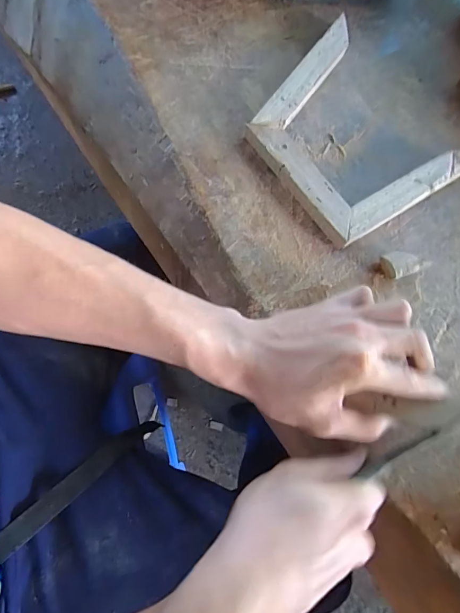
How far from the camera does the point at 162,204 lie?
14.10 inches

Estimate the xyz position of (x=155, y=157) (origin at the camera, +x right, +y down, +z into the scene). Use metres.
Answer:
(-0.075, -0.148, 0.354)

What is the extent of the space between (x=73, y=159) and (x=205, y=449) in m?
0.937

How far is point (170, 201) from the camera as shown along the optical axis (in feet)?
1.151

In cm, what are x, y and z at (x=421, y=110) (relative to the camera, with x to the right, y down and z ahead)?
(19.0, -19.8, 38.3)

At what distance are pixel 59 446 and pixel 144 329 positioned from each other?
24.7 centimetres

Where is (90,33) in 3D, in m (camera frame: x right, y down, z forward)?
(-0.148, -0.290, 0.372)

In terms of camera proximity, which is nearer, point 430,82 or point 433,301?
point 433,301

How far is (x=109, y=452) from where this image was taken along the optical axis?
430 millimetres

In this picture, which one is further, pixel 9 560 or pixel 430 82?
pixel 430 82

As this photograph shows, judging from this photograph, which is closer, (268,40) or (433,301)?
(433,301)

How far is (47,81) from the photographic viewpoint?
45.1 cm

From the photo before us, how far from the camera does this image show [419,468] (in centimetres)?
30.3

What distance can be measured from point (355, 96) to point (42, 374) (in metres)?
0.456

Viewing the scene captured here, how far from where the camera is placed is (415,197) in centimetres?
33.7

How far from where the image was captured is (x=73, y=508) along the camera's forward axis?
375 mm

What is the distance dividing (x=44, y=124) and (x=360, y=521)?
127.1 centimetres

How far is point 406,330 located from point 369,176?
166 millimetres

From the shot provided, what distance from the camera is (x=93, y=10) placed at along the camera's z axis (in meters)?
0.372

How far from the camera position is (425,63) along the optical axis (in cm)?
39.8

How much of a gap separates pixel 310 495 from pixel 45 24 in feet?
1.858
